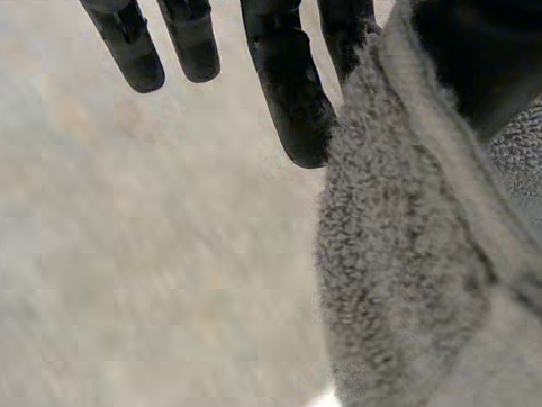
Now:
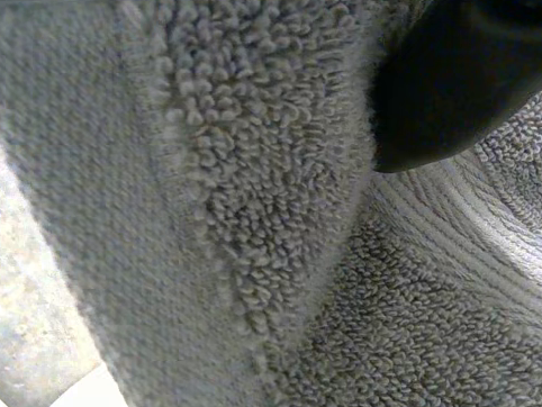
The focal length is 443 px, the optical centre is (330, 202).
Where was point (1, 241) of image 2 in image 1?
[69, 403]
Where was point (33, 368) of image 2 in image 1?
out of view
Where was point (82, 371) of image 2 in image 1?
out of view
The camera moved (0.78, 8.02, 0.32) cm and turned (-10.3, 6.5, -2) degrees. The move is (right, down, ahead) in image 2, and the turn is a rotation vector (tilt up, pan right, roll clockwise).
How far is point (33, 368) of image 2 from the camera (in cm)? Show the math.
In image 1: out of view, so can't triangulate
Depth by eye ≈ 48.2 cm
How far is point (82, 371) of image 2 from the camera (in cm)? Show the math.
In image 1: out of view, so can't triangulate
Depth by eye ≈ 50.2 cm
